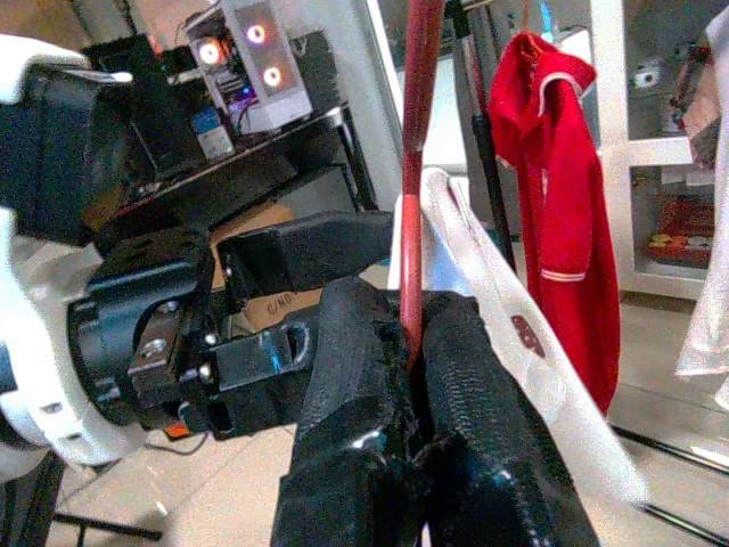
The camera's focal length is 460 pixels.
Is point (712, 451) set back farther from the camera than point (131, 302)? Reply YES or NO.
YES
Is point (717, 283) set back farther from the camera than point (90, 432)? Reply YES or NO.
YES
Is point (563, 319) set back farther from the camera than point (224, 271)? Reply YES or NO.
YES
